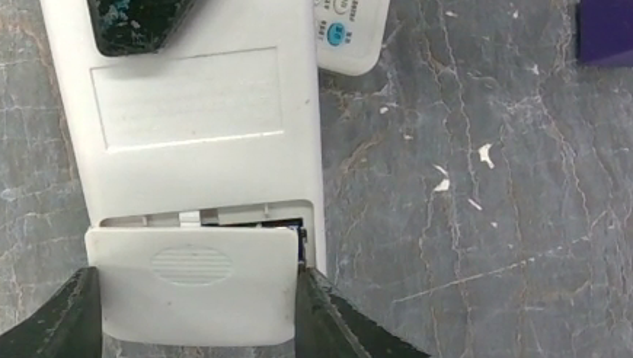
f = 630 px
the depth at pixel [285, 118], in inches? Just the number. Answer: 5.3
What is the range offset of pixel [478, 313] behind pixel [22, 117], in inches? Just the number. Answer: 2.5
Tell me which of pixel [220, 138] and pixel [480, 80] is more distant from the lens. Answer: pixel [480, 80]
